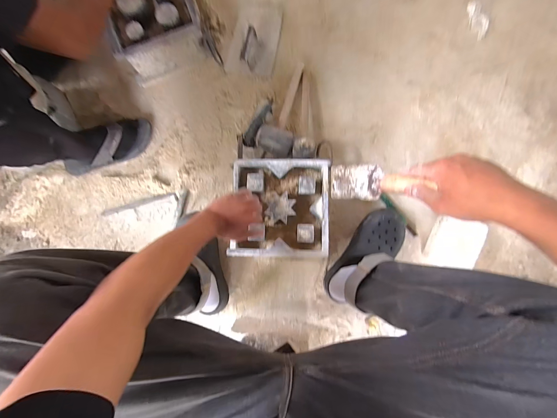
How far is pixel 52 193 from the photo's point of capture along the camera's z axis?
77.8 centimetres

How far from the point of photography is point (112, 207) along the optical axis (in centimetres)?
75.9

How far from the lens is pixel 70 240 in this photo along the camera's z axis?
756 millimetres

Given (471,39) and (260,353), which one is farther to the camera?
(471,39)

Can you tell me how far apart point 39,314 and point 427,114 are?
88.7cm

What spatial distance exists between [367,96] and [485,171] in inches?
21.50

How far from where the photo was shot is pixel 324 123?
0.752 meters

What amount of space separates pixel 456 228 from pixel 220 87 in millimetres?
757

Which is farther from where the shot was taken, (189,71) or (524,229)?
(189,71)

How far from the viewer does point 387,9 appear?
80.6cm

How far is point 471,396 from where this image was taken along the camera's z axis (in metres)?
0.275

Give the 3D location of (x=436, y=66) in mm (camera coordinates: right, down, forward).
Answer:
(465, -419, 756)

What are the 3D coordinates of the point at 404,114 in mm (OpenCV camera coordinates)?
(358, -269, 730)

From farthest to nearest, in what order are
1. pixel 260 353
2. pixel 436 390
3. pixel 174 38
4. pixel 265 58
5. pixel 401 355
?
pixel 265 58 → pixel 174 38 → pixel 260 353 → pixel 401 355 → pixel 436 390

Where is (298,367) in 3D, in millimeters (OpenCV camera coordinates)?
(30, 236, 384)

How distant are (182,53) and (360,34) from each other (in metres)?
0.539

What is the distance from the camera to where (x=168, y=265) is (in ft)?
1.046

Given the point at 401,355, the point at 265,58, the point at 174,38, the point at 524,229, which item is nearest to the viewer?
the point at 524,229

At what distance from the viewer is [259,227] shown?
59.8 centimetres

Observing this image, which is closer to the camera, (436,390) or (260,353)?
(436,390)

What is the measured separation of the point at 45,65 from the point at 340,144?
91.7 centimetres

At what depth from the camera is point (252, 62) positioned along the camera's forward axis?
77.2 centimetres

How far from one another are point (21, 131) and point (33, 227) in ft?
1.684
